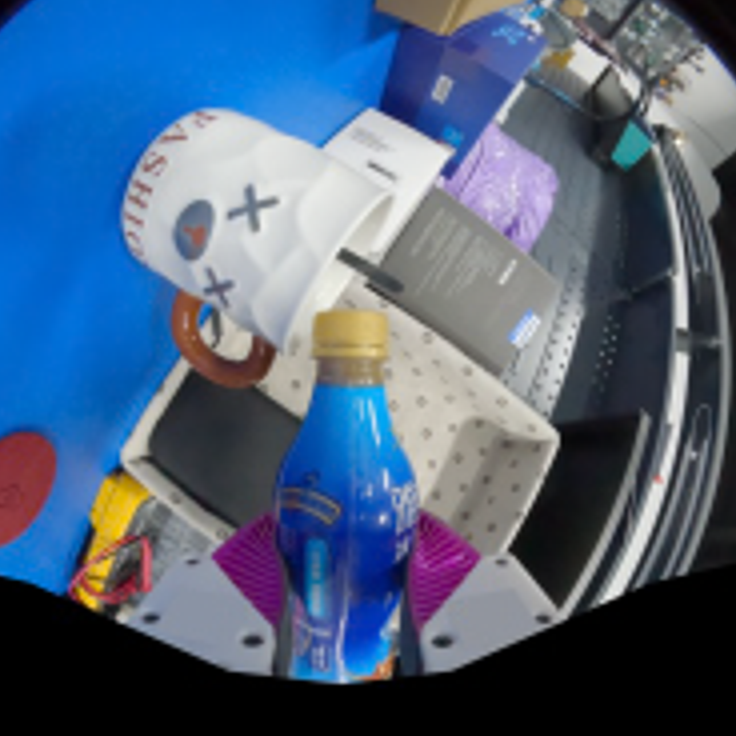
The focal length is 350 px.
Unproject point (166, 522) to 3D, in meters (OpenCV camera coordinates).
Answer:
(-0.215, 0.168, 0.304)

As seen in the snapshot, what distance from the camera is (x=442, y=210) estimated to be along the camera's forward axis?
1.107 ft

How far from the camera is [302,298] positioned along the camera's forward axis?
10.2 centimetres

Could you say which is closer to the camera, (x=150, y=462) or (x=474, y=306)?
(x=150, y=462)

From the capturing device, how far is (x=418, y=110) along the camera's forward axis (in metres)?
0.262

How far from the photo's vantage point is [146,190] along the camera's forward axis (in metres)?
0.092

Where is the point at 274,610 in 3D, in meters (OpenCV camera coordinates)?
(-0.023, 0.063, 0.072)

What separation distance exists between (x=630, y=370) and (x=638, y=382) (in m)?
0.049

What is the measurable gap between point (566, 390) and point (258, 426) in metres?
0.642

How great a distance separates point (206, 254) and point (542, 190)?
1.539 ft

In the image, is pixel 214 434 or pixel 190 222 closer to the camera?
pixel 190 222

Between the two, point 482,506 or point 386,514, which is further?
point 482,506

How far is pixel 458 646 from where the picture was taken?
57mm

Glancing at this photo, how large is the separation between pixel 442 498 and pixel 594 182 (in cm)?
111.5

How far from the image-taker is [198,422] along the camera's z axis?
0.253m

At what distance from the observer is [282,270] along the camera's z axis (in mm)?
99

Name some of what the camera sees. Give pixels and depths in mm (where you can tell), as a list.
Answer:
- pale tray [310,394]
- white mug [222,210]: 94 mm
- red disc [14,486]

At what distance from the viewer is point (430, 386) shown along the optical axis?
37.2 centimetres
